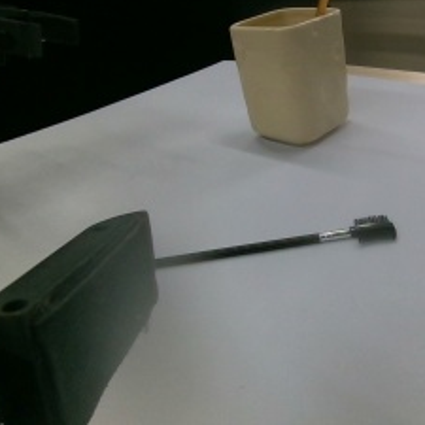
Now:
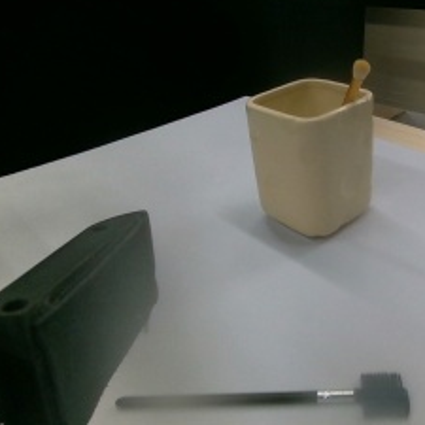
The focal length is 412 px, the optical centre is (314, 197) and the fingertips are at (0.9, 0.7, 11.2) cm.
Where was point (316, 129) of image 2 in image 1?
[293, 36]
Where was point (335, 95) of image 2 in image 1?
[308, 18]
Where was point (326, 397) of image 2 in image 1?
[327, 236]
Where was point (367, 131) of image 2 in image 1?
[340, 42]
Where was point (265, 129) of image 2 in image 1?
[248, 44]
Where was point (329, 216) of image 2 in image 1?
[313, 121]
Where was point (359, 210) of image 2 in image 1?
[340, 121]
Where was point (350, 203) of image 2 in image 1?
[331, 107]
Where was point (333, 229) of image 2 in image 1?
[318, 135]
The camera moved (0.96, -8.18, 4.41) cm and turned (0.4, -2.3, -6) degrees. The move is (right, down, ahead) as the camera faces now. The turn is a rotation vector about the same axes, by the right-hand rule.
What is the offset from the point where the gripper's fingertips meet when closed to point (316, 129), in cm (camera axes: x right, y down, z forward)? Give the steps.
Match in image 1: (293, 36)
Lens distortion: small
Corrected for the turn = (293, 36) rotated by (-0.4, 2.3, 6) degrees = (326, 39)
Parallax in y = 39 - 129 = -90 px
Pixels from centre = 39 - 197 = -158 px
Depth = (focal length × move down - pixels from centre × move ahead) / parallax = (412 × (-8.18) - (-158) × 4.41) / (-90) = (-3370.16 - (-696.78)) / (-90) = -2673.38 / (-90) = 29.7 cm
Right of the camera = (x - centre x) × depth / focal length = (316 - 314) × 29.7 / 412 = 0.1 cm
Down from the camera = (y - centre y) × depth / focal length = (129 - 197) × 29.7 / 412 = -4.9 cm
From the fingertips = (right, down, depth) - fingertips = (0.1, -4.9, 29.7) - (0.9, 0.7, 11.2) = (-0.8, -5.6, 18.5) cm
Would closing now pinch that exact spot? no
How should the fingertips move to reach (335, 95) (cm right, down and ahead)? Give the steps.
Match in image 1: (308, 18)
Lens distortion: small
Corrected for the turn = (308, 18) rotated by (-0.4, 2.3, 6) degrees = (343, 22)
Parallax in y = 22 - 95 = -73 px
Pixels from centre = 22 - 197 = -175 px
Depth = (focal length × move down - pixels from centre × move ahead) / parallax = (412 × (-8.18) - (-175) × 4.41) / (-73) = (-3370.16 - (-771.75)) / (-73) = -2598.41 / (-73) = 35.6 cm
Right of the camera = (x - centre x) × depth / focal length = (335 - 314) × 35.6 / 412 = 1.8 cm
Down from the camera = (y - centre y) × depth / focal length = (95 - 197) × 35.6 / 412 = -8.8 cm
From the fingertips = (right, down, depth) - fingertips = (1.8, -8.8, 35.6) - (0.9, 0.7, 11.2) = (0.9, -9.5, 24.4) cm
Would closing now pinch that exact spot? no
